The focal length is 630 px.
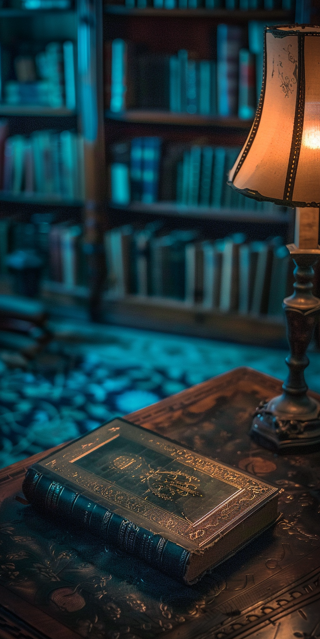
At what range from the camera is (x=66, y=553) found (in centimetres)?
89

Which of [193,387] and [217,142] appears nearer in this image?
[193,387]

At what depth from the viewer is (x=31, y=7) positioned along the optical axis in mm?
2842

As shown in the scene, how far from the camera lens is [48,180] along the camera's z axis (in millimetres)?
3055

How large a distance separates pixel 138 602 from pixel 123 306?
2297 millimetres

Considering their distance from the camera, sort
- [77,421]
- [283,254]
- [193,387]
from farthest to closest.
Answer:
[283,254]
[77,421]
[193,387]

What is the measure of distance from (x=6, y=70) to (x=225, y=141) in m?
1.11

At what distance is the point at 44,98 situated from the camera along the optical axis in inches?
117

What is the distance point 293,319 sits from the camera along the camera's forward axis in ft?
3.70

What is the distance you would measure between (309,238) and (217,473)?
44cm

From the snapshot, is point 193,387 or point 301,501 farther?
point 193,387

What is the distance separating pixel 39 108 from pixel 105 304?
97 centimetres

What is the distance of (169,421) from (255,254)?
163cm

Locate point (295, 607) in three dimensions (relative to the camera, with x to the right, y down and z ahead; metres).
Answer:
(0.17, 0.36, 0.79)

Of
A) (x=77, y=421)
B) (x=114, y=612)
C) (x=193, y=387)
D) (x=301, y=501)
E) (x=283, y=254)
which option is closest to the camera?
(x=114, y=612)

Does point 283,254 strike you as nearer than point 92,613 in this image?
No

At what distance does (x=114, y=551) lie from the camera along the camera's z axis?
89cm

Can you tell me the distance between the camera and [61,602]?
2.64ft

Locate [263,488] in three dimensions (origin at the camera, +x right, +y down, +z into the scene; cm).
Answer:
(15, 25, 94)

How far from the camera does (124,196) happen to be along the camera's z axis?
2.95 m

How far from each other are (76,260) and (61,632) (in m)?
2.43

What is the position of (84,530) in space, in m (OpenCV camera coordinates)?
(-0.11, 0.31, 0.92)

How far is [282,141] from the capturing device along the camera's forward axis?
1.02 m
